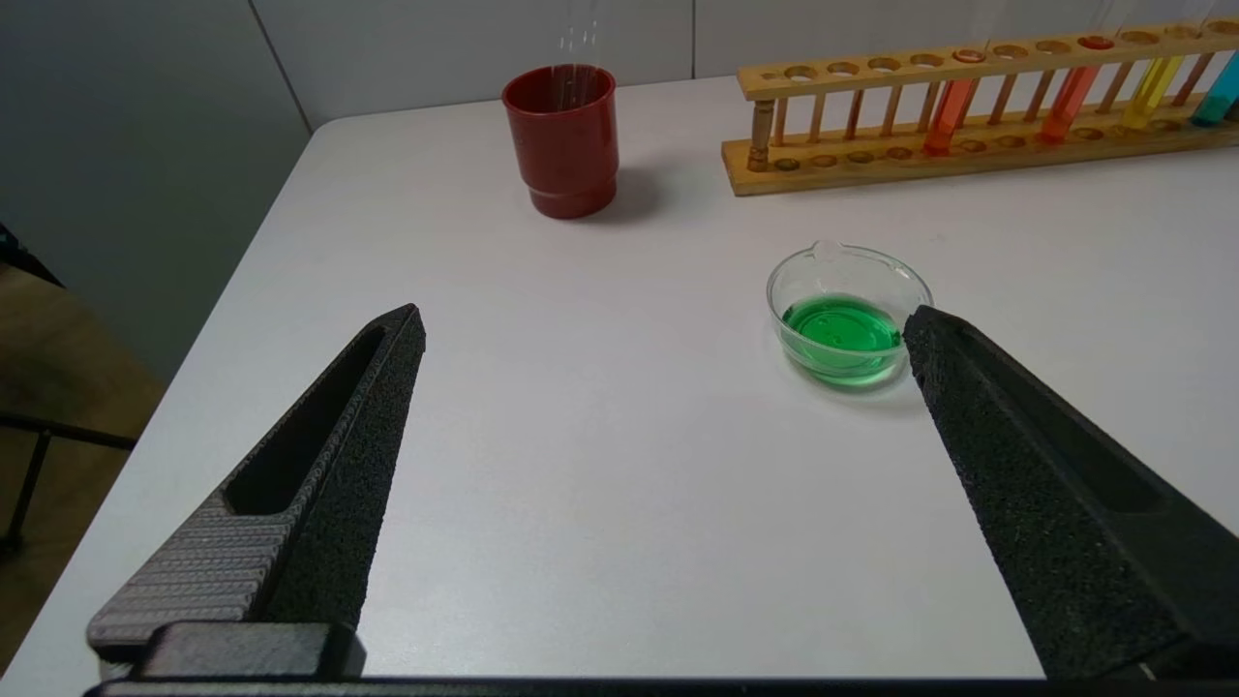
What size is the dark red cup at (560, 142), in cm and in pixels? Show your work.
Actual size ≈ 11.4 cm
Opposite edges: (557, 66), (563, 218)
Size in the image = √((563 − 557)² + (218 − 66)²) = 152 px
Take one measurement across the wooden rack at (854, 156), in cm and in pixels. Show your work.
Actual size ≈ 35.0 cm
Opposite edges: (752, 130), (1196, 86)
Size in the image = √((1196 − 752)² + (130 − 86)²) = 446 px
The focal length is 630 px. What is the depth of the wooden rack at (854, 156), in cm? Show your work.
Depth = focal length × actual size ÷ size in the image = 630 × 35.0 ÷ 446 = 49.4 cm
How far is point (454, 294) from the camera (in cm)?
43.7
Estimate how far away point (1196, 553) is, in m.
0.068
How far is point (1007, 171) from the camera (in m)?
0.482
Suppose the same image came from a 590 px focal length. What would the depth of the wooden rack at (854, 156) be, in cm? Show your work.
Depth = focal length × actual size ÷ size in the image = 590 × 35.0 ÷ 446 = 46.3 cm
